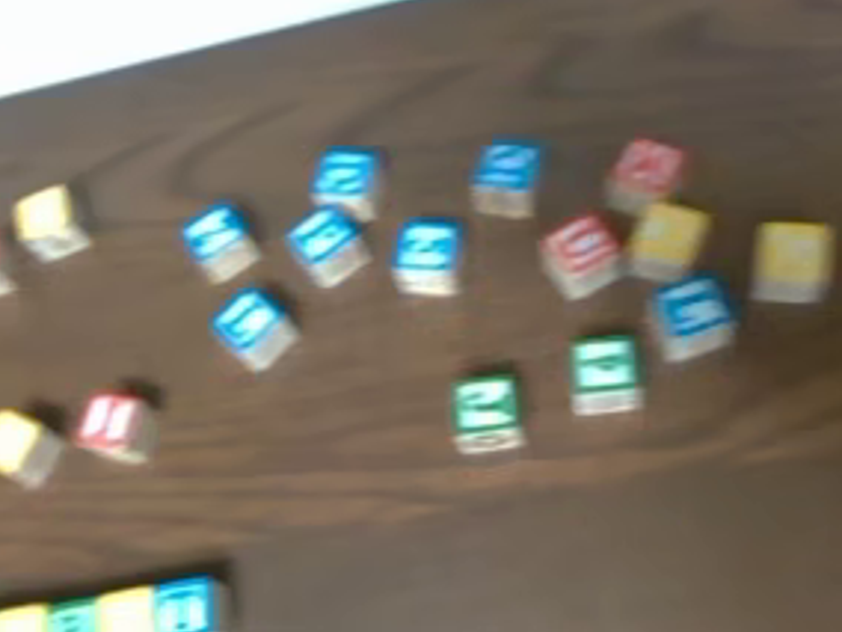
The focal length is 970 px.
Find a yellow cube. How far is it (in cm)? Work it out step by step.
Pixel: (671, 232)
Edge pixels: (651, 278), (681, 207)
Apparent size = sqrt((681 - 651)^2 + (278 - 207)^2) = 77 px
True size ≈ 4.0 cm
Depth = focal length * true size / apparent size = 970 * 4.0 / 77 = 50.4 cm
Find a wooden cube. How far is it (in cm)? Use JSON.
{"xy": [19, 449], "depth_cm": 54.3}
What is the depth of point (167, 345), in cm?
58.2
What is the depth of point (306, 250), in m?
0.55
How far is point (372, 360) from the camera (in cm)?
55.0
